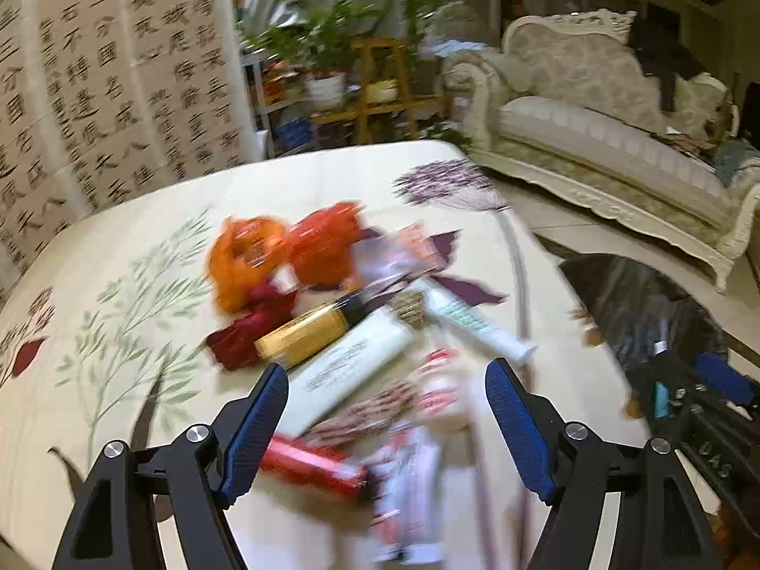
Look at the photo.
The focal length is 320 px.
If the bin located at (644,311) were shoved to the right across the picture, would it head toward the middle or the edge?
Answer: the edge
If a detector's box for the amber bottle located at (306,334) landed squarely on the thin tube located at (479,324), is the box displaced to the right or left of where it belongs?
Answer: right
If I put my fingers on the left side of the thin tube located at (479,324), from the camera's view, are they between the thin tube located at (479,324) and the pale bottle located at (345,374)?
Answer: yes
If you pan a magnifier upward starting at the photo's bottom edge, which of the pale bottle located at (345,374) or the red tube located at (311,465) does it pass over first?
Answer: the red tube
